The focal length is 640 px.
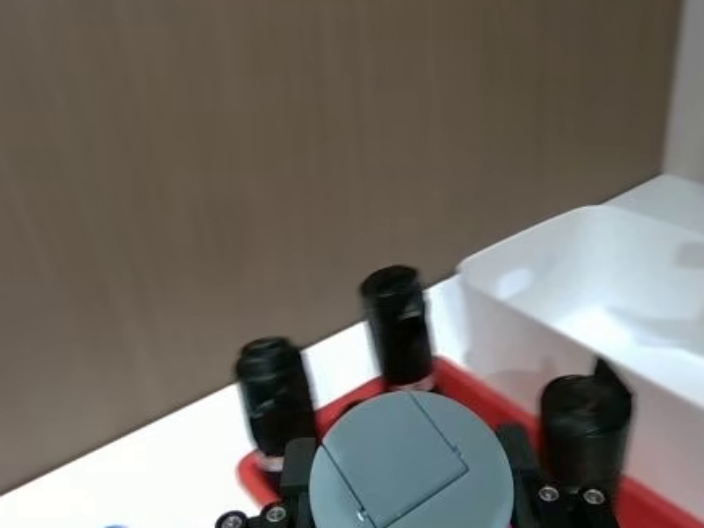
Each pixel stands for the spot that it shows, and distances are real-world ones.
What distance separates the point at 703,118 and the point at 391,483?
0.852 metres

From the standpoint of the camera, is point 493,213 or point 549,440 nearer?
point 549,440

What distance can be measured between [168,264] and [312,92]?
18.8cm

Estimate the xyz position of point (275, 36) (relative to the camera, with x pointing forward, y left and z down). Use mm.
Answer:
(511, 61, -183)

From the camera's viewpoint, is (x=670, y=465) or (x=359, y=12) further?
(x=359, y=12)

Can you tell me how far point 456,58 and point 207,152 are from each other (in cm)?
27.2

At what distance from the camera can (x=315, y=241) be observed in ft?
1.985

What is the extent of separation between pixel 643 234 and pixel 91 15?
48.3cm

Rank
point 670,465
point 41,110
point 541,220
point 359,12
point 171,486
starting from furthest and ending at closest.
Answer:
point 541,220 > point 359,12 > point 171,486 > point 41,110 > point 670,465

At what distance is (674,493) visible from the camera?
0.395m

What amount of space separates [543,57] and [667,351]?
343mm

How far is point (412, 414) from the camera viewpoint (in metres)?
0.166

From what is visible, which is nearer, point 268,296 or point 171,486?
point 171,486

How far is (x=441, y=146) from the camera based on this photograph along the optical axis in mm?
655

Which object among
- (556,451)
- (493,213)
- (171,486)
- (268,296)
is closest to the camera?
(556,451)

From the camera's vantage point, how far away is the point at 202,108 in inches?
19.57

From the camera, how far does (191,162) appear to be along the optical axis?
50.6cm

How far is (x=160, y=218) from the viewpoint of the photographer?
0.508 meters

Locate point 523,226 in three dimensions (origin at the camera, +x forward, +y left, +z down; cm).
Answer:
(78.0, -21.4, -4.6)

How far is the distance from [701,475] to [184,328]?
1.321 ft

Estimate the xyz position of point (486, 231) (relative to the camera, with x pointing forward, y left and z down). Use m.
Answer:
(0.743, -0.159, -0.038)

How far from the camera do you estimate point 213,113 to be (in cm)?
50.3

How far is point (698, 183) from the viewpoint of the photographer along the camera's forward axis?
2.842 ft
